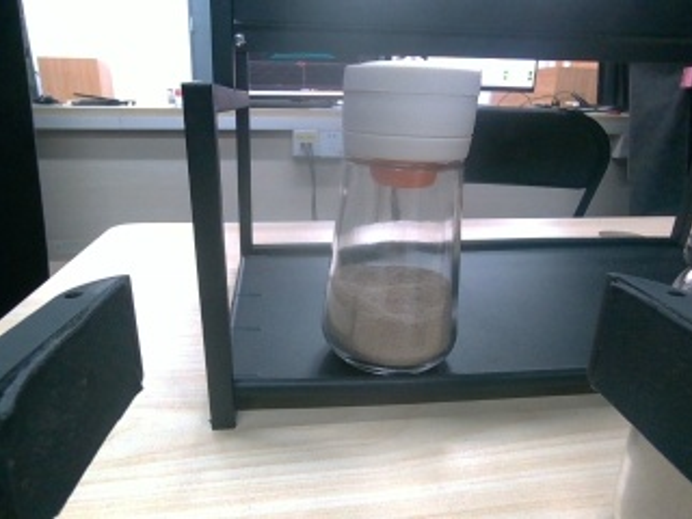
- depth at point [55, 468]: 6.5 centimeters
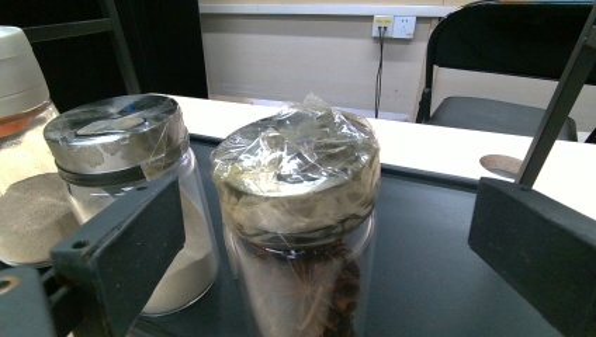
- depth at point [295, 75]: 163.9 centimeters
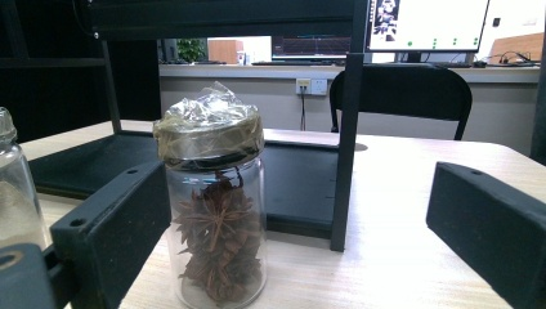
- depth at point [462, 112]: 94.8 centimeters
